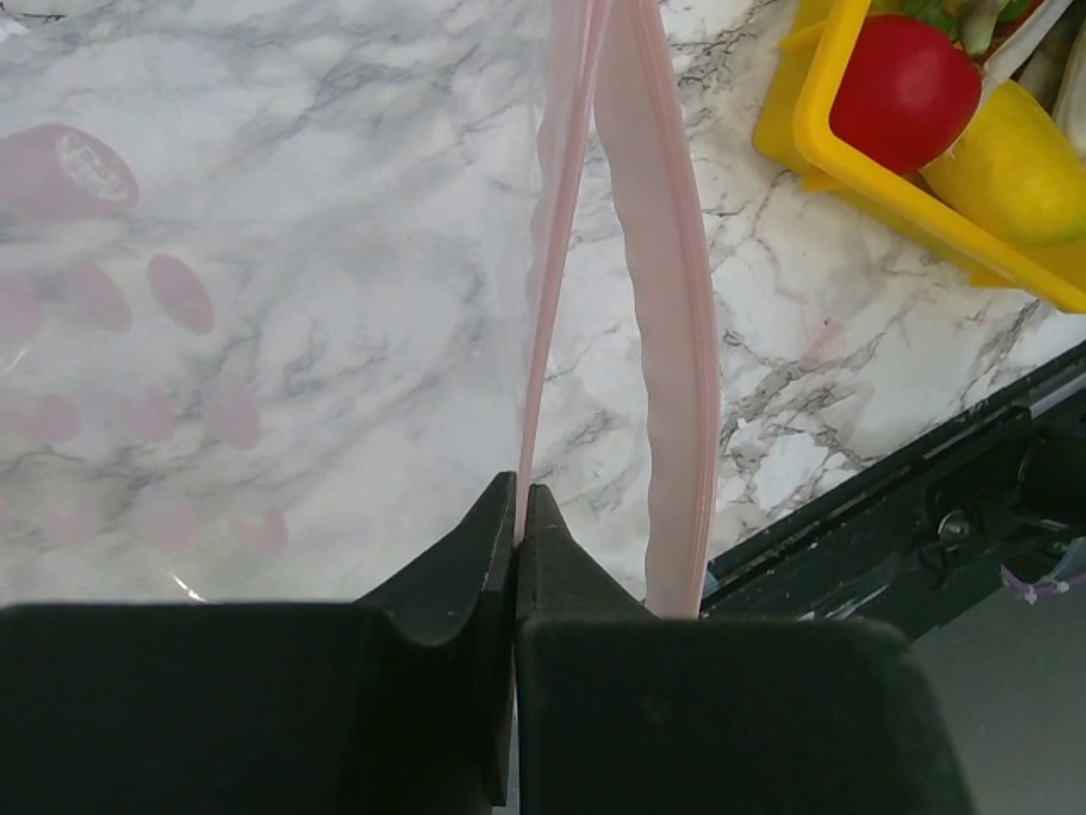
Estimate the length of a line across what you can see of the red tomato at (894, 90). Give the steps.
True size ≈ 6.4 cm
Edge pixels: (847, 66), (964, 125)
Size in pixels = √((964 − 847)² + (125 − 66)²) = 131 px
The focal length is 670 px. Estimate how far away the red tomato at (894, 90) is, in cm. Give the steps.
Depth = focal length × true size ÷ size in pixels = 670 × 6.4 ÷ 131 = 32.7 cm
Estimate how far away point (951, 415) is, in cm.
45.5
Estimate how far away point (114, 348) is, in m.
0.272
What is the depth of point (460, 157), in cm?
30.6
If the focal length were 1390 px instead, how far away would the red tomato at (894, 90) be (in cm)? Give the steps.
Depth = focal length × true size ÷ size in pixels = 1390 × 6.4 ÷ 131 = 67.9 cm
